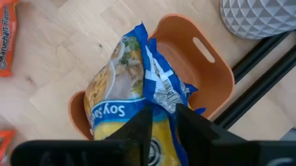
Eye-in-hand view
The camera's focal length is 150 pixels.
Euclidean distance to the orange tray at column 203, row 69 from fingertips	16 cm.
